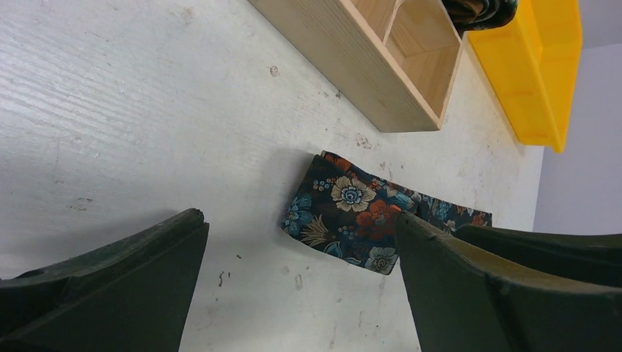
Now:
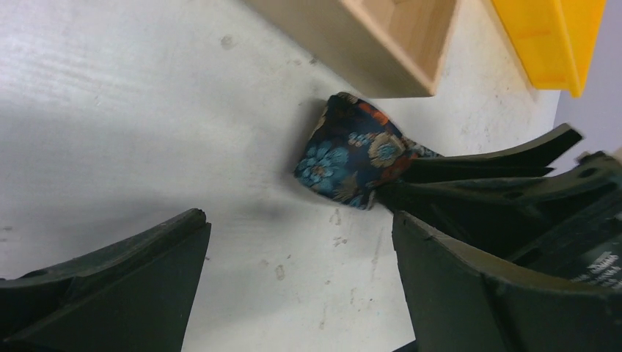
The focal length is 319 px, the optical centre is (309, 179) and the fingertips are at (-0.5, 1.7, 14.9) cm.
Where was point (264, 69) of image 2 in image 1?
[300, 96]
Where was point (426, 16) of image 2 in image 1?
[432, 67]
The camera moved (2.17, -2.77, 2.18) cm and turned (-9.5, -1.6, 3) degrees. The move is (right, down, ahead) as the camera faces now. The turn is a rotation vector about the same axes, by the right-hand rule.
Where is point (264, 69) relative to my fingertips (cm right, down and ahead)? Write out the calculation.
In image 1: (300, 96)
Lens distortion: small
With the camera's turn undone = (300, 96) rotated by (9.5, 1.6, -3) degrees = (303, 37)
Parallax in x = 303 - 264 = 39 px
Pixels from centre = 303 - 309 = -6 px
Depth = (focal length * move right - pixels from centre * move ahead) / parallax = (319 * 2.17 - (-6) * 2.18) / 39 = (692.23 - (-13.08)) / 39 = 705.31 / 39 = 18.1 cm
Right of the camera = (x - centre x) * depth / focal length = (264 - 309) * 18.1 / 319 = -2.6 cm
Down from the camera = (y - centre y) * depth / focal length = (69 - 179) * 18.1 / 319 = -6.2 cm
Offset = (right, down, depth) - fingertips = (-2.6, -6.2, 18.1) - (-0.5, 1.7, 14.9) = (-2.1, -7.9, 3.2) cm
Is that point where the fingertips would close? no
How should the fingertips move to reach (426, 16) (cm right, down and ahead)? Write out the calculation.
In image 1: (432, 67)
Lens distortion: small
With the camera's turn undone = (432, 67) rotated by (9.5, 1.6, -3) degrees = (445, -6)
Parallax in y = -6 - 16 = -22 px
Pixels from centre = -6 - 179 = -185 px
Depth = (focal length * move down - pixels from centre * move ahead) / parallax = (319 * (-2.77) - (-185) * 2.18) / (-22) = (-883.63 - (-403.3)) / (-22) = -480.33 / (-22) = 21.8 cm
Right of the camera: about 8.2 cm
Down from the camera: about -11.3 cm
Offset = (right, down, depth) - fingertips = (8.2, -11.3, 21.8) - (-0.5, 1.7, 14.9) = (8.7, -13.0, 6.9) cm
Is that point where the fingertips would close? no
